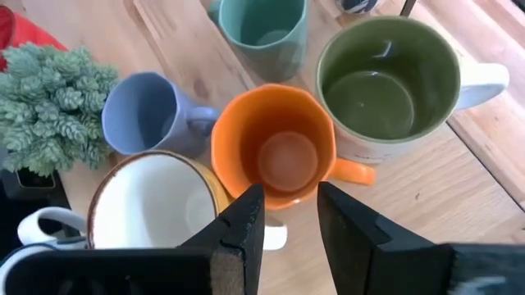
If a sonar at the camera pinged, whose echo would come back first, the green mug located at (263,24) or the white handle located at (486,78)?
The white handle
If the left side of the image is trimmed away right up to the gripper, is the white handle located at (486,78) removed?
No
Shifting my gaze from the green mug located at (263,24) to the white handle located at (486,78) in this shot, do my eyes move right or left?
Right
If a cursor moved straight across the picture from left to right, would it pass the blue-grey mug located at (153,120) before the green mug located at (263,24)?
Yes
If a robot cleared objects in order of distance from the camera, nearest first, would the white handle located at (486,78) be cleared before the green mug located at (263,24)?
Yes
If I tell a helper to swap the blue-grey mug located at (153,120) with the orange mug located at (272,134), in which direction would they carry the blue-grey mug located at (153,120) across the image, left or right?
Right
